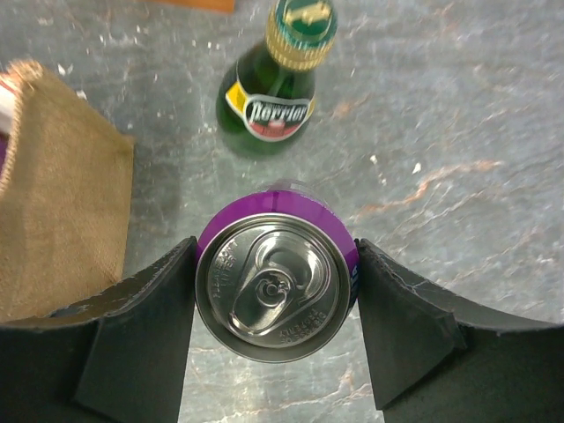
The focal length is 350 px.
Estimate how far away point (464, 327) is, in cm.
6.1
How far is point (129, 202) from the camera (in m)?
0.29
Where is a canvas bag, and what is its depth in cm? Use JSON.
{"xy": [67, 171], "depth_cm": 20.3}
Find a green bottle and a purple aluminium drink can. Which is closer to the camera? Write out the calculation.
Green bottle: at (265, 105), depth ≈ 18.4 cm
Purple aluminium drink can: at (277, 273), depth ≈ 11.7 cm
Depths: 11.7 < 18.4
Answer: purple aluminium drink can
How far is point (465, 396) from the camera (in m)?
0.06
